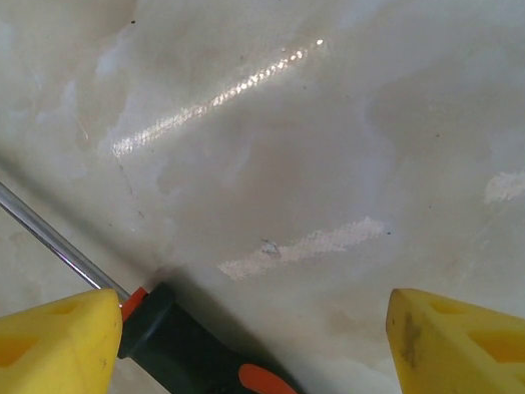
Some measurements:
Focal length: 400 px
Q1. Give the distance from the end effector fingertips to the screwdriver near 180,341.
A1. 3.9 cm

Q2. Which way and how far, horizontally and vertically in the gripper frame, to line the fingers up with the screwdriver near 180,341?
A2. left by 2.2 cm and down by 2.8 cm

